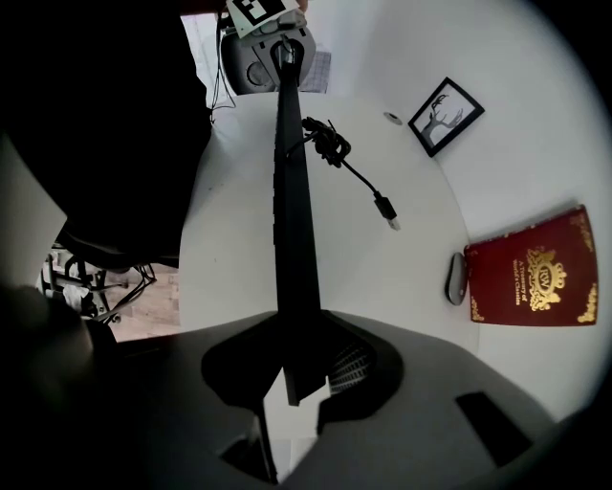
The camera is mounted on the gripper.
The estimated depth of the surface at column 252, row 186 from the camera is 0.220 m.
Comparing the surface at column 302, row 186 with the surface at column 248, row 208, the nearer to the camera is the surface at column 302, row 186.
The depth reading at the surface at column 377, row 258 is 0.206 m.
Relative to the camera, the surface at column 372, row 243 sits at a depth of 0.212 m.
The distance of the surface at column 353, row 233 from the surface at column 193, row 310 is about 0.263 m.
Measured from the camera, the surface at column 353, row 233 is 0.214 m away.
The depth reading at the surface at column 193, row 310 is 0.164 m.
